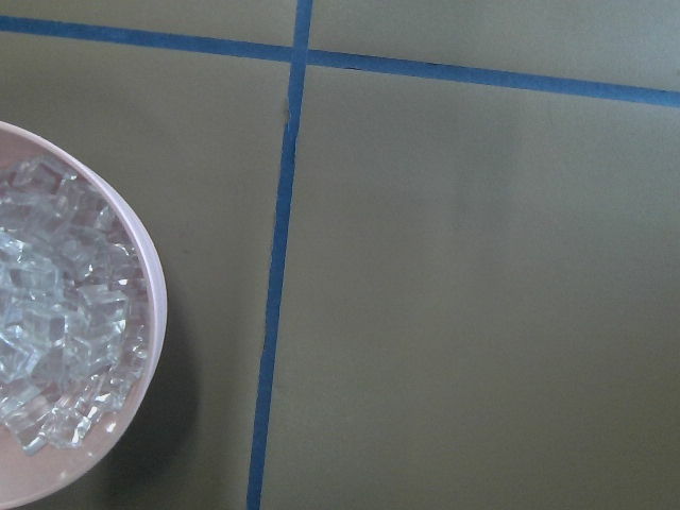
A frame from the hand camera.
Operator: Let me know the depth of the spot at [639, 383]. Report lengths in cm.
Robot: roughly 34.9 cm
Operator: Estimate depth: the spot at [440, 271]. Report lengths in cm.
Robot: roughly 34.1 cm
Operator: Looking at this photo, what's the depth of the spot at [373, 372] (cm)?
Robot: roughly 34.6 cm
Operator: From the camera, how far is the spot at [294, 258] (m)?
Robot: roughly 0.339 m
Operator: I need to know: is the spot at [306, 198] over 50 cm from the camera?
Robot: no
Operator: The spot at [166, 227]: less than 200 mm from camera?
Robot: no
